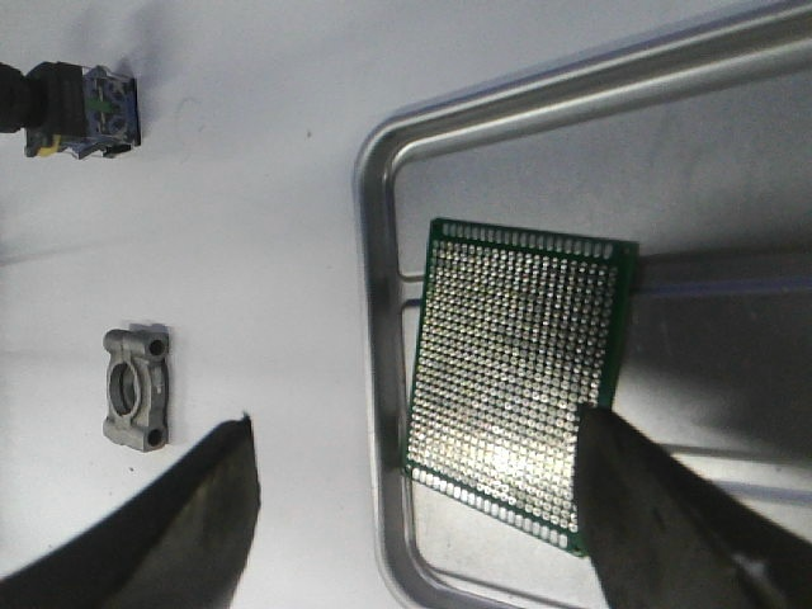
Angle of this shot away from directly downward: 39°
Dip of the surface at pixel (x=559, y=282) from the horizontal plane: 1°
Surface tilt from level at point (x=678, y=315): 0°
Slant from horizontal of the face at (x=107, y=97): 88°
